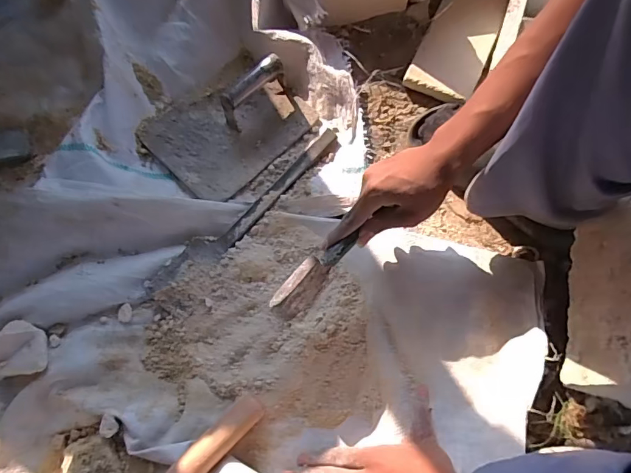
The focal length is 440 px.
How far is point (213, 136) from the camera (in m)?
0.574
